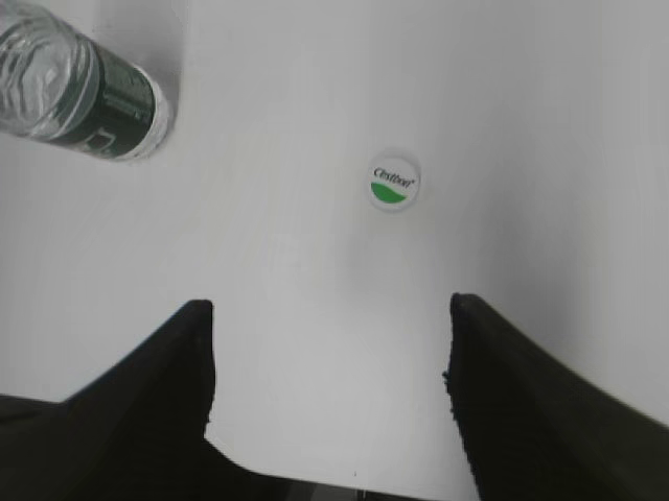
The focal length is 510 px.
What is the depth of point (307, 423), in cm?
30.4
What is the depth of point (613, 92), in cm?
28.2
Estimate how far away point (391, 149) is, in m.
0.297
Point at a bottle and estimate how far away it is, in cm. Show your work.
Location: (73, 96)
Endpoints: (63, 145), (90, 41)
Size in pixels = √((90 − 63)² + (145 − 41)²) = 107 px
True size ≈ 5.0 cm
Distance from the camera = focal length × true size / size in pixels = 510 × 5.0 / 107 = 23.8 cm
